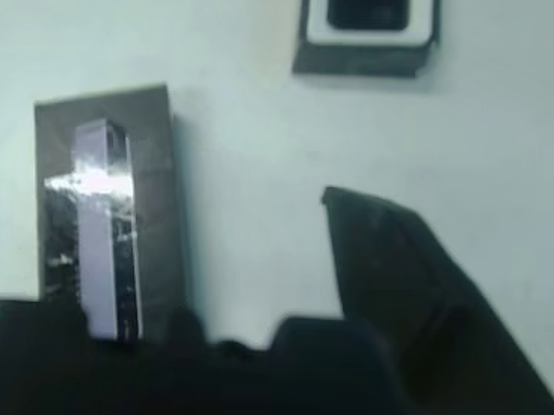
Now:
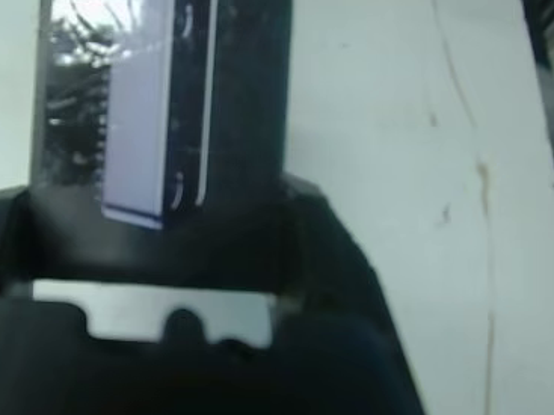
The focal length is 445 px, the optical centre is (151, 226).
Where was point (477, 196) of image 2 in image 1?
out of view
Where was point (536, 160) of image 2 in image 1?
out of view
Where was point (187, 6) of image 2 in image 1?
moved
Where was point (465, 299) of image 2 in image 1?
out of view
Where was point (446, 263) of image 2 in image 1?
out of view
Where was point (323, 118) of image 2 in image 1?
out of view
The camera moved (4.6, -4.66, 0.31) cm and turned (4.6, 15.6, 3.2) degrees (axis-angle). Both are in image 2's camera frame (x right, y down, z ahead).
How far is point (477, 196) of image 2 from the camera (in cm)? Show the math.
Match in image 1: out of view, so can't triangulate
Depth ≈ 21.4 cm
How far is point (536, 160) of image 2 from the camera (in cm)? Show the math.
Match in image 1: out of view, so can't triangulate
Depth ≈ 22.2 cm
